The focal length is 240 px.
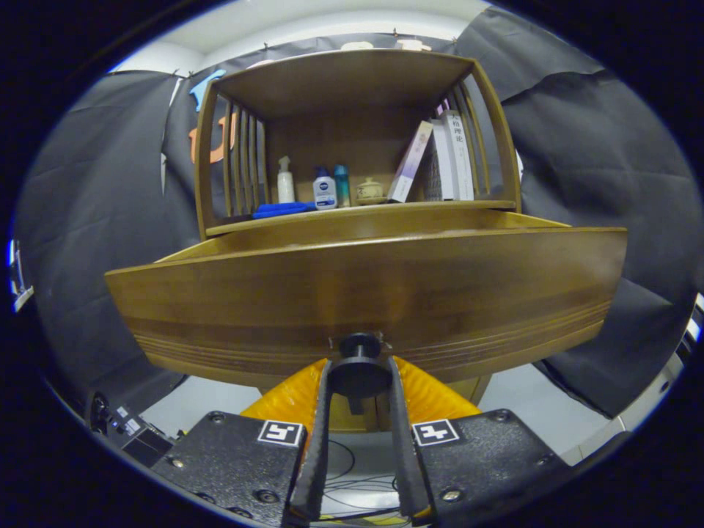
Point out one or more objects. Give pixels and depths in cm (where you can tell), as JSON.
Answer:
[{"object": "countertop", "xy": [365, 212], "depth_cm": 33.3}, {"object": "dark round knob", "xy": [359, 364]}]

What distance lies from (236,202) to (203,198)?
147 mm

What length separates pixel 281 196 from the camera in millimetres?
614

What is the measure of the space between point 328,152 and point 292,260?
0.611m

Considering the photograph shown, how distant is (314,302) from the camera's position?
0.479 ft

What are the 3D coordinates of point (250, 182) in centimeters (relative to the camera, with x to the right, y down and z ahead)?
(-25.9, -23.5, 52.6)

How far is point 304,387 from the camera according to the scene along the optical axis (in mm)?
106

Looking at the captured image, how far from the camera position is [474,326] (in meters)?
0.149

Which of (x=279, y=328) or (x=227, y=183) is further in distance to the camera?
(x=227, y=183)

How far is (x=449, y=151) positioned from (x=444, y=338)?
1.614 ft

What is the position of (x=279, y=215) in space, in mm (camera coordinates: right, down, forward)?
(-173, -132, 528)

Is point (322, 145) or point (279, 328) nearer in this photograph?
point (279, 328)

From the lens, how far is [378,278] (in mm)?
139

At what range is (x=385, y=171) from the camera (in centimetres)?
63.1

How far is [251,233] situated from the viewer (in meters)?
0.348

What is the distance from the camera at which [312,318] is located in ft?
0.492

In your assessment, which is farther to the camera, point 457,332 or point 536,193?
point 536,193
